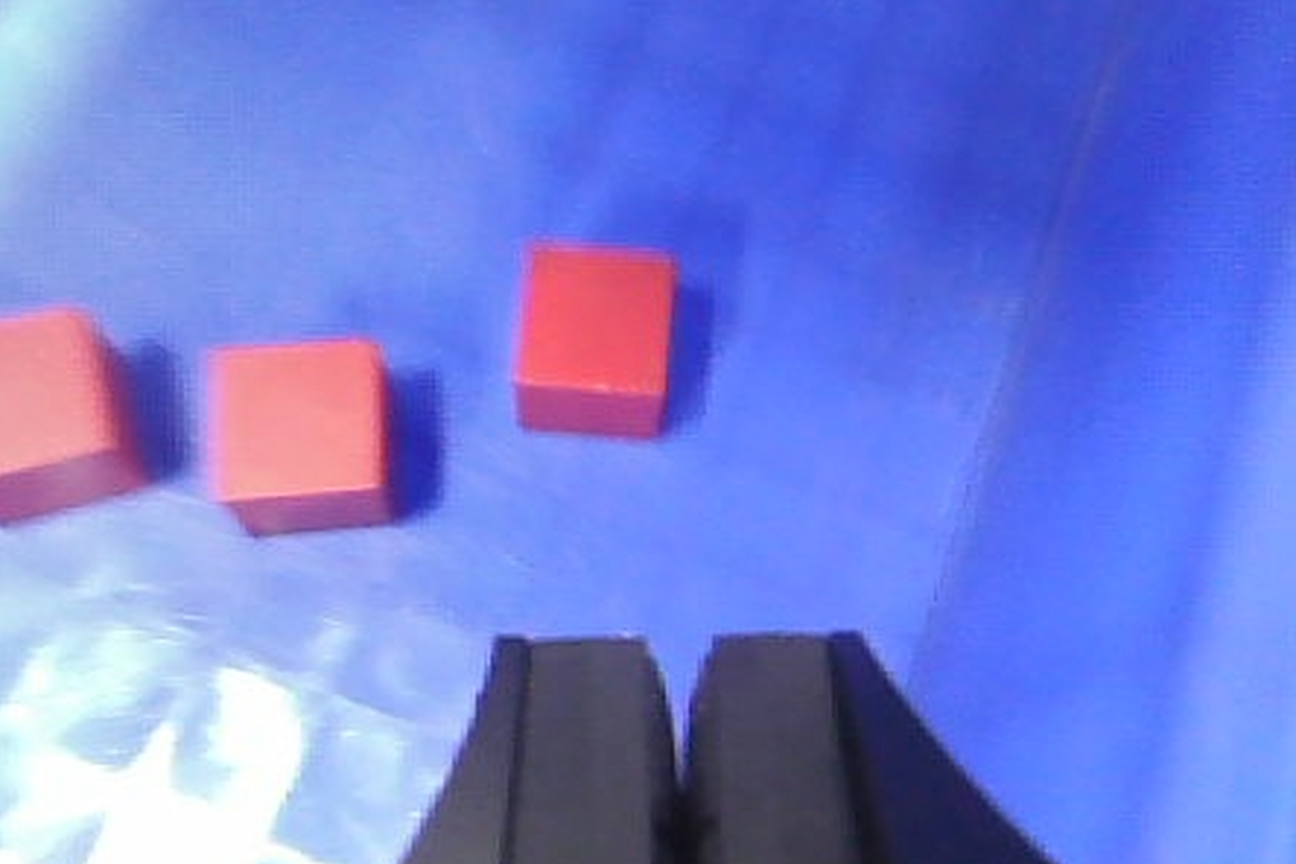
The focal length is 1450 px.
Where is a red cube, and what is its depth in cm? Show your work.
Pixel: (296, 407)
Edge pixels: (294, 345), (305, 528)
Apparent size = √((305 − 294)² + (528 − 345)²) = 183 px
Physical size ≈ 4.4 cm
Distance from the camera = focal length × physical size / apparent size = 1450 × 4.4 / 183 = 34.9 cm
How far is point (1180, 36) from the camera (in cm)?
36.6
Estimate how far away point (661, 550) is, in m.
0.365
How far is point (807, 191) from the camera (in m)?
0.411
